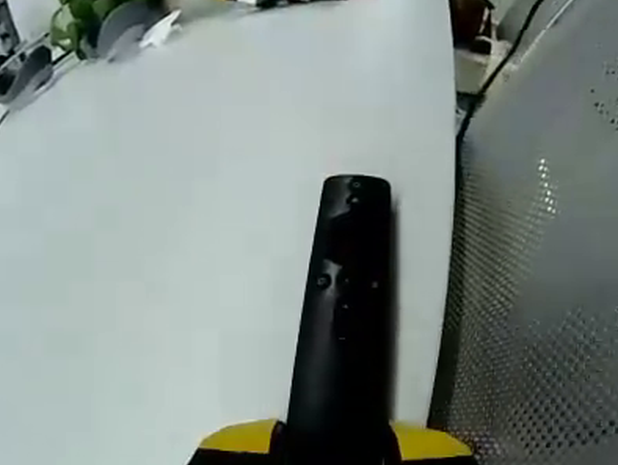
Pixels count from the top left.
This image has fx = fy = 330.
What depth would a depth sensor at the camera report for point (171, 150)? [inches]
=> 9.3 inches
What depth would a depth sensor at the camera report for the long black remote control? [inches]
=> 4.8 inches
Compute the depth of point (505, 121) in camera coordinates. [inches]
=> 6.8 inches
